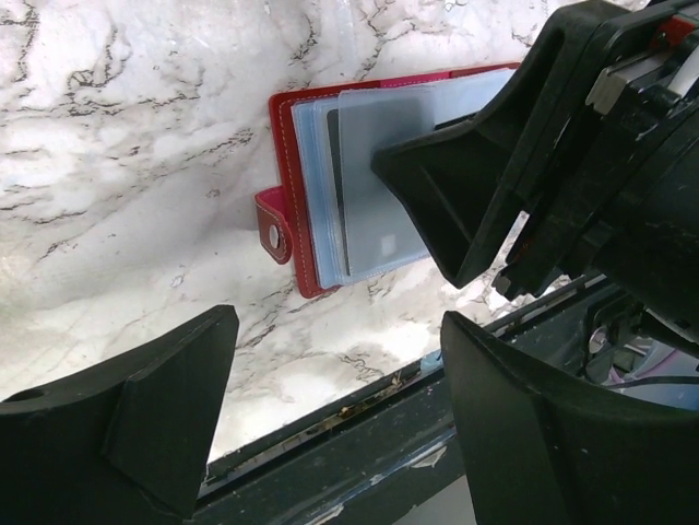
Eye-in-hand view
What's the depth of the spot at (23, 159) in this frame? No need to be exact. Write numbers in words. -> fifteen centimetres
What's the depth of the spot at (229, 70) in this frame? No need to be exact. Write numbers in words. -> eighteen centimetres
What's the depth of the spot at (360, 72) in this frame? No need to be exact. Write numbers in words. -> twenty-one centimetres
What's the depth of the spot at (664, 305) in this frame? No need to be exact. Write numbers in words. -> thirteen centimetres
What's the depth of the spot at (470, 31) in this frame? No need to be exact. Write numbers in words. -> twenty-three centimetres
